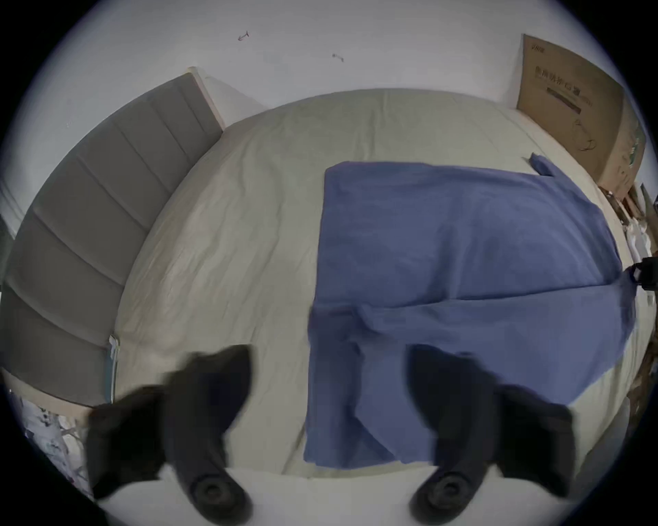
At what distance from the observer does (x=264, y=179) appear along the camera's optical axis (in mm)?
321

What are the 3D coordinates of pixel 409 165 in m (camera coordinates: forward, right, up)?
(0.265, 0.126, 0.155)

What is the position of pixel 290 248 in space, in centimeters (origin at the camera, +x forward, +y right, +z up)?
(22.8, -4.6, 1.8)

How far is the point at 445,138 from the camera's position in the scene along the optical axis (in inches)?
11.63

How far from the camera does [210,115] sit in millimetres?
573

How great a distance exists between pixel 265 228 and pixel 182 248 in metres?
0.18

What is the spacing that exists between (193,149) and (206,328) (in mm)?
681

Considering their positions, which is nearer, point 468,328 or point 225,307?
point 468,328

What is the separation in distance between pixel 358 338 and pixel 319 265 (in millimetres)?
86

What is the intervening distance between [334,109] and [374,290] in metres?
0.56

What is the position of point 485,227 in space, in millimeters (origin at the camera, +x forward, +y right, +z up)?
(187, 192, 45)

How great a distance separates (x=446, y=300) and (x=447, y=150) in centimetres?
28.6

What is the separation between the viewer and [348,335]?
0.17 metres

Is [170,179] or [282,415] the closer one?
[282,415]

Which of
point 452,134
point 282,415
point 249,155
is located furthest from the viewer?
point 249,155

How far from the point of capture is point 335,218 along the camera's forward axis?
0.24 m

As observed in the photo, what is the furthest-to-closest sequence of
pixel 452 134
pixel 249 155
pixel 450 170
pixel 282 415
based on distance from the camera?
pixel 249 155 → pixel 452 134 → pixel 450 170 → pixel 282 415

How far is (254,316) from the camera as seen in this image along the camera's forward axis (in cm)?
19.4

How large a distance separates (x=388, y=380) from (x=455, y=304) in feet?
0.30

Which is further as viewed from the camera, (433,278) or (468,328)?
(433,278)

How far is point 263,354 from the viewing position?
17.2 centimetres

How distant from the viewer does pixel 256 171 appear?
34.5cm

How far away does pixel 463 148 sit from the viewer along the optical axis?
0.27 m
